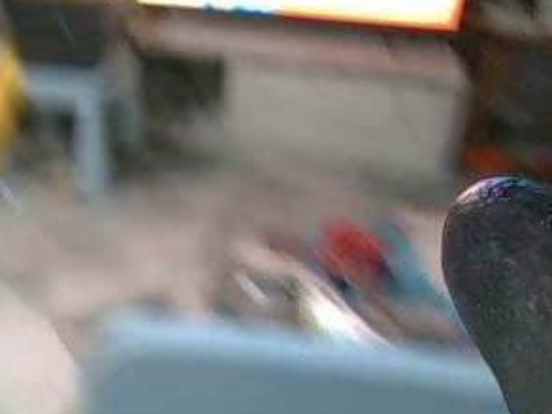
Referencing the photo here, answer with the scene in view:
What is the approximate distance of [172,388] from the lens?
0.454m

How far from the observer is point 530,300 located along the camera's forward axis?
0.089 m

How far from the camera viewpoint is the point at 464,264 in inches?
4.20

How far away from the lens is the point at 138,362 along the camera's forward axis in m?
0.449

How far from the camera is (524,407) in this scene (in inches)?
3.75

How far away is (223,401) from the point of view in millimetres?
455

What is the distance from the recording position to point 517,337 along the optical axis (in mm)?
93

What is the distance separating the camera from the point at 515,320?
3.64 inches

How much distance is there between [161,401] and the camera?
1.501 feet
